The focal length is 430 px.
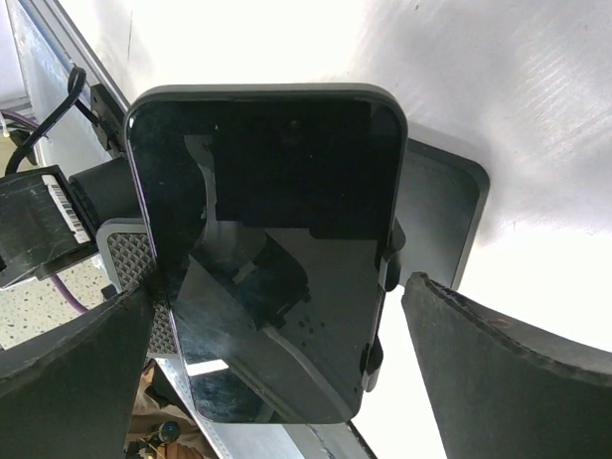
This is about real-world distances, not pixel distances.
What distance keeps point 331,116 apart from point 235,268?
53 mm

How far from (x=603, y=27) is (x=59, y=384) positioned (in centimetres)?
15.4

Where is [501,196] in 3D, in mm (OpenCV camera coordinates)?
(70, -12, 159)

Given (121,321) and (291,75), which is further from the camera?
(291,75)

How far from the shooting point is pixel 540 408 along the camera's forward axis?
0.082 meters

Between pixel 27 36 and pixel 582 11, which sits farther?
pixel 27 36

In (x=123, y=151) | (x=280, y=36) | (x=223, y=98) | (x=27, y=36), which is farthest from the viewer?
(x=27, y=36)

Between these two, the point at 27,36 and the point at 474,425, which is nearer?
the point at 474,425

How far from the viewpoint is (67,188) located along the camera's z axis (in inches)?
13.55

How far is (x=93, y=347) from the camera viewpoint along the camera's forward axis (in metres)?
0.091

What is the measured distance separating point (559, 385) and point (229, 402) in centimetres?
11.8

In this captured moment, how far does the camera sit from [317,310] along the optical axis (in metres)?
0.135

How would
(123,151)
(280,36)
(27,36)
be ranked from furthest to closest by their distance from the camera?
(27,36) > (123,151) > (280,36)

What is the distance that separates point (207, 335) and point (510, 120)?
0.123 m

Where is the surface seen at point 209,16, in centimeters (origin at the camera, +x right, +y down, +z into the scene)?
(-5.3, -11.7, 23.1)

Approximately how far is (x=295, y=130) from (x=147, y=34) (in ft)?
0.786

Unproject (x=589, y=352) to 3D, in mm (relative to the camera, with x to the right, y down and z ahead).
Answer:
(58, 25, 91)

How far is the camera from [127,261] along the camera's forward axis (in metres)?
0.135

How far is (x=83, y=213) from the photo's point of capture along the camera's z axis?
0.346 meters

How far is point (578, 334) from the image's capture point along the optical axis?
16.1 centimetres

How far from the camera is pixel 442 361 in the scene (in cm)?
12.2

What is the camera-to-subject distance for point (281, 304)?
0.133 m

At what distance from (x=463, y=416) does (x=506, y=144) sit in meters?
0.090
